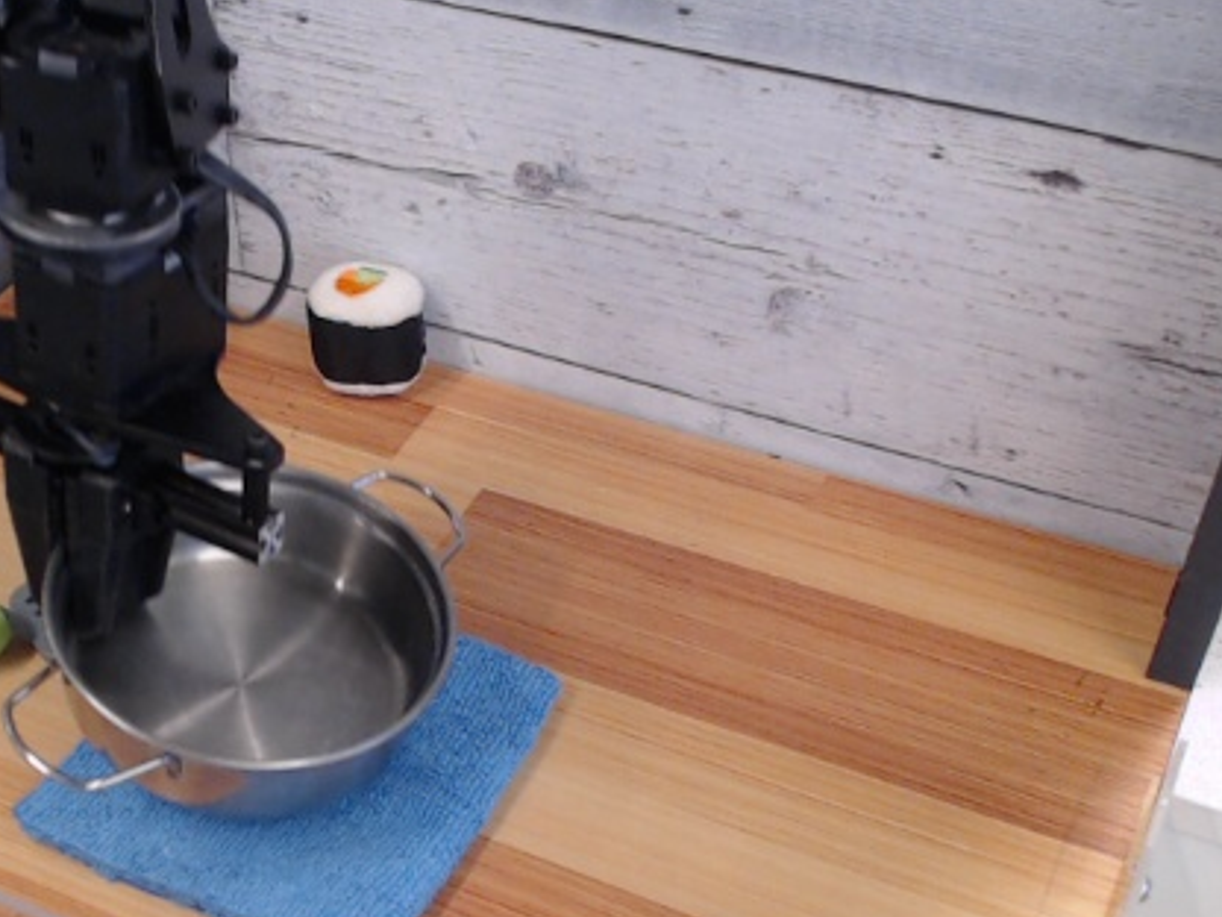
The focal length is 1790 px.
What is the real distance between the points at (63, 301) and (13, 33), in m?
0.06
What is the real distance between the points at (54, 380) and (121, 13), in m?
0.08
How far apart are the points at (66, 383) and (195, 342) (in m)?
0.04
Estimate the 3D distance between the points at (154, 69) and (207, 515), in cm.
10.2
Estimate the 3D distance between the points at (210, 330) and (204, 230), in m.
0.03
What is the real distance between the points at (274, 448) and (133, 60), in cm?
8.7
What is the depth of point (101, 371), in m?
0.40
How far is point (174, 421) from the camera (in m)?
0.41
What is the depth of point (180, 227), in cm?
40.4
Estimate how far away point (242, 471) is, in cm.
40.7
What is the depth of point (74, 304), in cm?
39.6
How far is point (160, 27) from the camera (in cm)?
35.6
